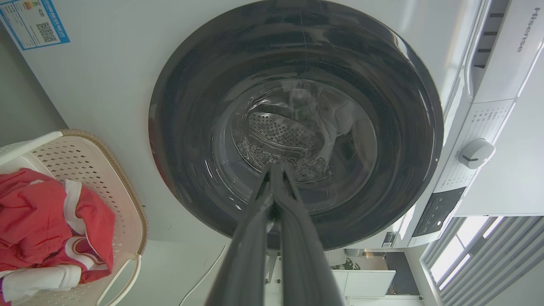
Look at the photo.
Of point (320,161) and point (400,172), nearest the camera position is point (400,172).
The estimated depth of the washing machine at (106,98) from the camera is 350 mm.
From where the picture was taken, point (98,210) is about 386 mm away.
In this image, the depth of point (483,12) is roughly 235 mm.
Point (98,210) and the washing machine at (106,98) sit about 213 mm from each other.
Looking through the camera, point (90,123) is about 383 mm away.
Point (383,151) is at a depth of 340 mm.
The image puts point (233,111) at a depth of 358 mm.
